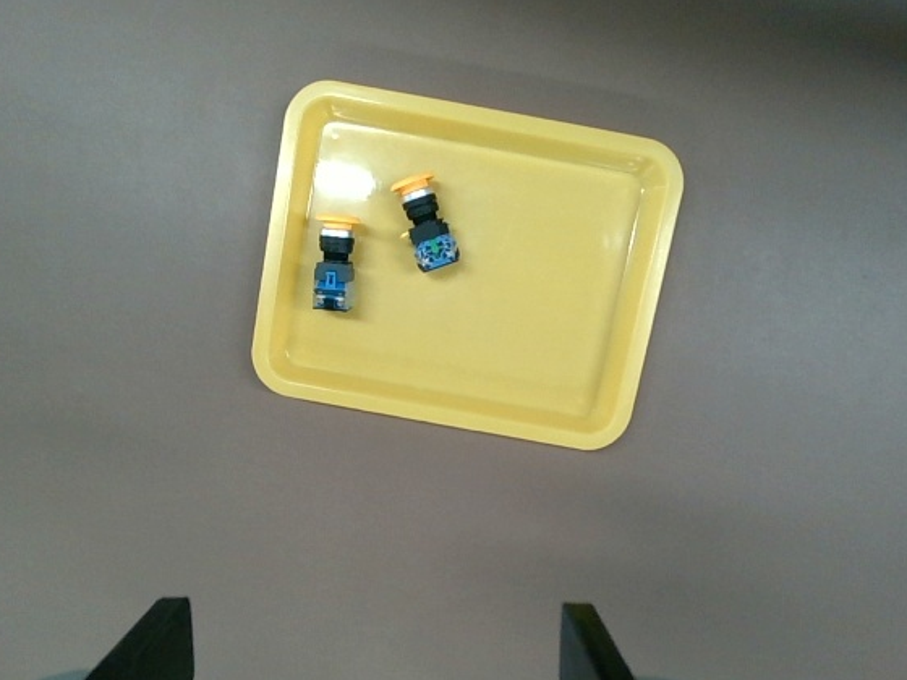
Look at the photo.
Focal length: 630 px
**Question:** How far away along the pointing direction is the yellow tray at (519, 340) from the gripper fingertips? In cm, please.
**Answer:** 41 cm.

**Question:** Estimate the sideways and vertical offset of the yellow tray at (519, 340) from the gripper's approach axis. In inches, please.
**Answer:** Right 4 in, then up 2 in.

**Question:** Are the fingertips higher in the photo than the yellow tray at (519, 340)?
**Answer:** No.

